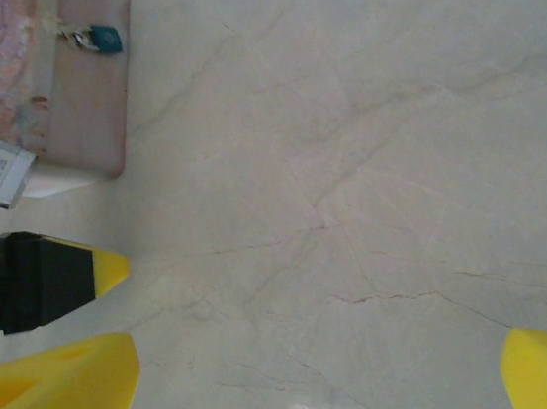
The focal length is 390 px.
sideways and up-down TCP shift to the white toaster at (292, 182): Not in view.
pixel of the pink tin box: (89, 95)
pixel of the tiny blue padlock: (102, 38)
